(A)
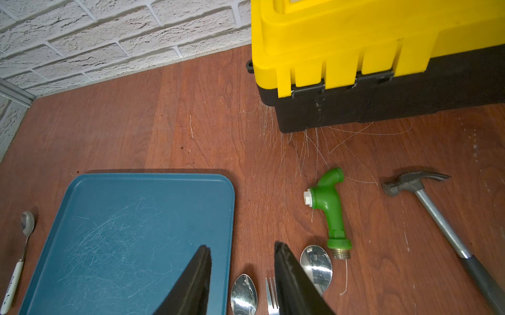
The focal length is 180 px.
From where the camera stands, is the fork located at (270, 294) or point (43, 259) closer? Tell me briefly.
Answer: Looks like the fork located at (270, 294).
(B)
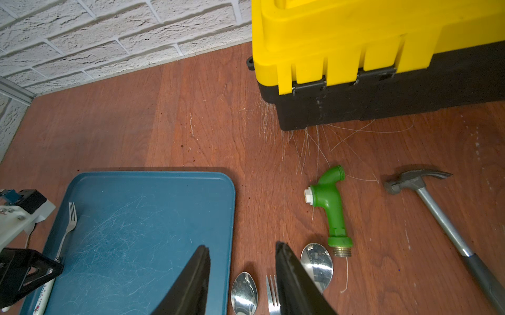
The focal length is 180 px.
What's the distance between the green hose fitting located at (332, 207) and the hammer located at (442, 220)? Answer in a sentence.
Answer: I get 11.5 cm.
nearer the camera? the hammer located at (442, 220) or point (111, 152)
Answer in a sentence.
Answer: The hammer located at (442, 220) is in front.
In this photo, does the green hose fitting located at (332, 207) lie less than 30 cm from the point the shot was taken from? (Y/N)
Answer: Y
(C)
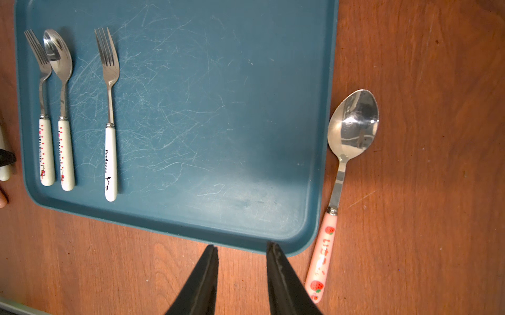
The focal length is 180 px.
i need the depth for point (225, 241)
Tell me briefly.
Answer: Maybe 17.5 cm.
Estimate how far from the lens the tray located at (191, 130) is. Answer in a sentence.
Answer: It's 18.3 cm away.
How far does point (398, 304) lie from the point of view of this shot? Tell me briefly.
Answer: Looks like 15.1 cm.
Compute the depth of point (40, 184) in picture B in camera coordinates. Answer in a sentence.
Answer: It's 42.2 cm away.
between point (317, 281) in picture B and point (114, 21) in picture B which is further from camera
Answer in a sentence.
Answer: Point (114, 21) in picture B lies farther out.
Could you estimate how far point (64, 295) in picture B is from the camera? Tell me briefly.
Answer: About 30.2 cm.
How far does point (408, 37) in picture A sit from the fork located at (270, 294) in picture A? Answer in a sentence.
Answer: My estimate is 27.8 cm.
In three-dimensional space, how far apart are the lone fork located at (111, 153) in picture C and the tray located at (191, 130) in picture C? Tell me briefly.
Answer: Around 9.9 cm, point to point.
